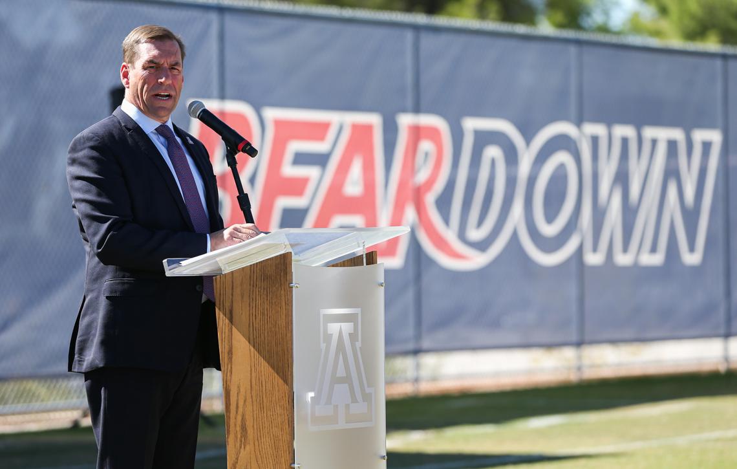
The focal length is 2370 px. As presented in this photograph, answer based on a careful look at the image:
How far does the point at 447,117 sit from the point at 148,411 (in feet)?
44.1

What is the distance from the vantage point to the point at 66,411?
17.7 meters

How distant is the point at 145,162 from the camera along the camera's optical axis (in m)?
6.95

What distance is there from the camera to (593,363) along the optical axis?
897 inches

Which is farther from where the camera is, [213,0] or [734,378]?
[734,378]

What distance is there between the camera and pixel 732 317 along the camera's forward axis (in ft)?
76.3

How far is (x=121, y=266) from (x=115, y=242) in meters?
0.16

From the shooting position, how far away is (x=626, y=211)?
21891mm

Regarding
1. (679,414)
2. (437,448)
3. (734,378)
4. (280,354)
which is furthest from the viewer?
(734,378)

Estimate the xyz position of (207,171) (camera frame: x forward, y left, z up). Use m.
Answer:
(7.48, 0.51, 0.20)

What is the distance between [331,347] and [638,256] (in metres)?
15.5

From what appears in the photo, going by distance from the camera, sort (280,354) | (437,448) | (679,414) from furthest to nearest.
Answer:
1. (679,414)
2. (437,448)
3. (280,354)

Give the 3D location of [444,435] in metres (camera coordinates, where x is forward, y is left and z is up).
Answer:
(16.64, -0.53, -1.41)

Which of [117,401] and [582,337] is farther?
[582,337]

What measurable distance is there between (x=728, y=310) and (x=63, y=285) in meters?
8.67

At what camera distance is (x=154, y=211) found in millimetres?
6930

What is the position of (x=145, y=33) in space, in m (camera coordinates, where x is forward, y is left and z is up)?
(7.14, 0.67, 0.60)

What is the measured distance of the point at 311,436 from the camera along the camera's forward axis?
21.8 ft

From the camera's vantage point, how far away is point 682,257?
2256 cm

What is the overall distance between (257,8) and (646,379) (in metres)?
7.01

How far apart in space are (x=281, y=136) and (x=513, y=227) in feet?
9.84

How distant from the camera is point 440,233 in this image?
19906 millimetres
